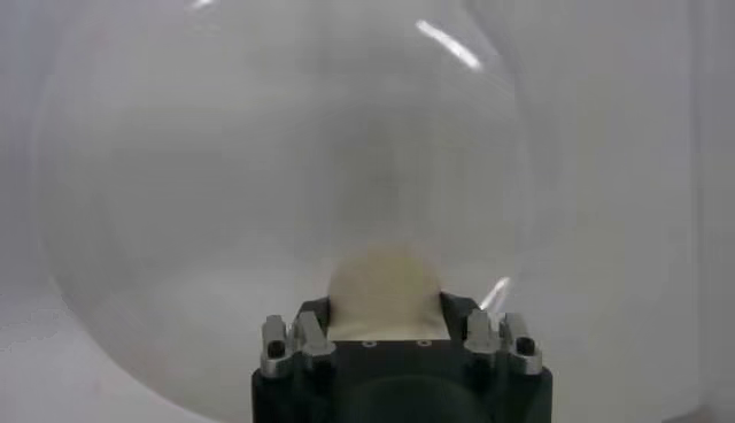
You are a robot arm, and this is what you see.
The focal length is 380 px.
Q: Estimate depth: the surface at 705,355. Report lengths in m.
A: 0.366 meters.
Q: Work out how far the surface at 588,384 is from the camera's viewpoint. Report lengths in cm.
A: 33.4 centimeters.
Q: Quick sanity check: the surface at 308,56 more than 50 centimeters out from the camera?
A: Nope.
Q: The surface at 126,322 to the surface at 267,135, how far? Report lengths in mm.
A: 146 millimeters.
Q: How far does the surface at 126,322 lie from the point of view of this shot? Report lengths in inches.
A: 9.1 inches.
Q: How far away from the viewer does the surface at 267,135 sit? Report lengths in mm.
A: 251 millimeters.
